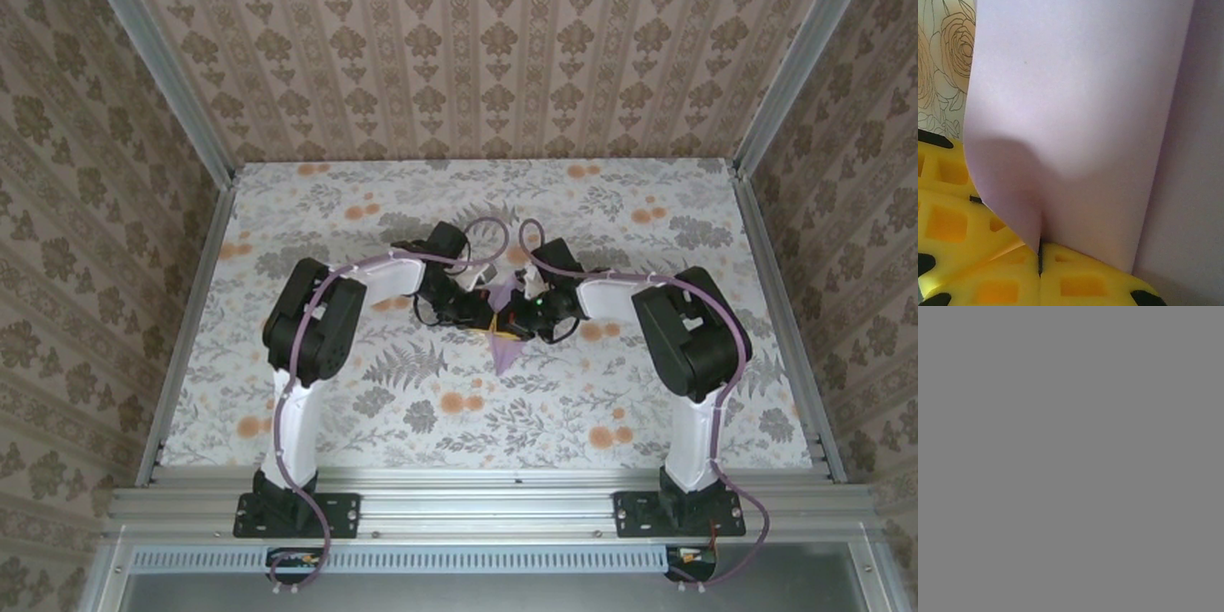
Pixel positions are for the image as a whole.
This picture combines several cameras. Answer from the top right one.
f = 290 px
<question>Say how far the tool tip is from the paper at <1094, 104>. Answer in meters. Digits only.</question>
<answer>0.058</answer>
